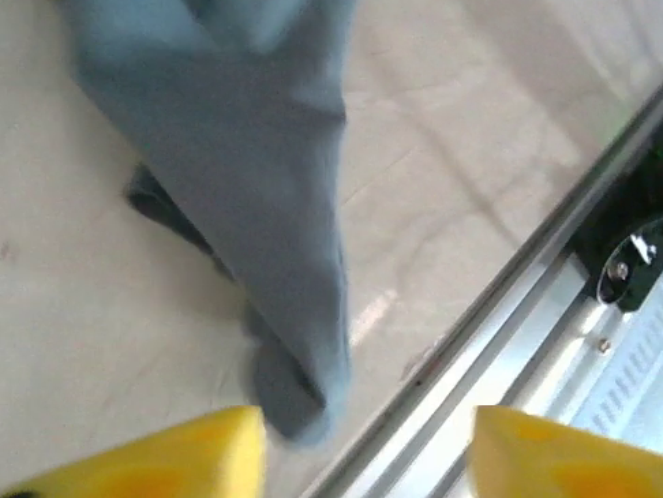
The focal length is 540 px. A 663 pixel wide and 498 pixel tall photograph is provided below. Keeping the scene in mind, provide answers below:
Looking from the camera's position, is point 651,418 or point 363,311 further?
point 651,418

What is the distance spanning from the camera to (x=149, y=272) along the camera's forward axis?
0.762 feet

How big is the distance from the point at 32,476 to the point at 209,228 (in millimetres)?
113

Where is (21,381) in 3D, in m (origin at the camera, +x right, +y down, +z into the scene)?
(-0.117, 0.050, 0.209)

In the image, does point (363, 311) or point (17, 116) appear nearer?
point (17, 116)

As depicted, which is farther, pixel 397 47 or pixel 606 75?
pixel 606 75

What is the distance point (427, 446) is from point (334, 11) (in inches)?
8.76

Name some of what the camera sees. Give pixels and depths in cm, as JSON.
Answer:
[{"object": "rail", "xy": [546, 259], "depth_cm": 32.7}]

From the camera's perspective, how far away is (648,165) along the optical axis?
360 millimetres

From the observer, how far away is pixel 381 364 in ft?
0.899

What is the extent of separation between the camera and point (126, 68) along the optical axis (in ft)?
0.717

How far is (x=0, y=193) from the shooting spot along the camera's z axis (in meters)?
0.213

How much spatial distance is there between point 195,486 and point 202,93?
192 mm

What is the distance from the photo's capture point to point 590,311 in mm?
337

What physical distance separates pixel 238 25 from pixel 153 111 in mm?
58

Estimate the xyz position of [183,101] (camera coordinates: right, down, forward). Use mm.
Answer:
(-62, -62, 225)

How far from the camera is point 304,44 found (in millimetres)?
255

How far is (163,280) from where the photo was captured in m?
0.234
